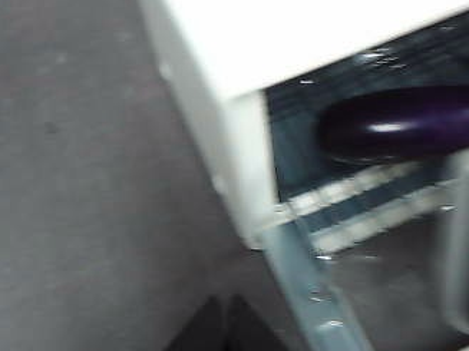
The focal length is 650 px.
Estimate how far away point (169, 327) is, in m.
0.468
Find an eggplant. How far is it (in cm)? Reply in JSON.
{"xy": [412, 121], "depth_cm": 40.7}
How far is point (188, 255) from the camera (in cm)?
49.9
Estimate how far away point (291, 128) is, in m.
0.522
